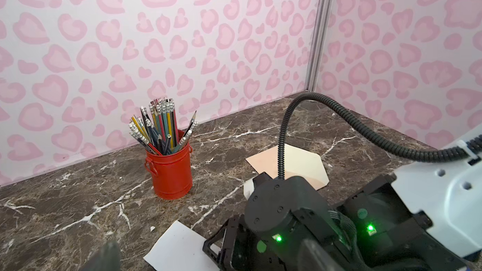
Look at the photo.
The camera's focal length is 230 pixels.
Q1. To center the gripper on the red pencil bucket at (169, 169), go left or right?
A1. The answer is left.

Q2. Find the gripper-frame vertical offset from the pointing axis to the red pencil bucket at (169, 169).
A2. It's 0.208 m down.

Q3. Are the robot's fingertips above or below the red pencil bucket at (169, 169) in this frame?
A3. The robot's fingertips appear below the red pencil bucket at (169, 169) in the frame.

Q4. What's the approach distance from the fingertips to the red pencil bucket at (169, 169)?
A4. 0.322 m along the approach axis.

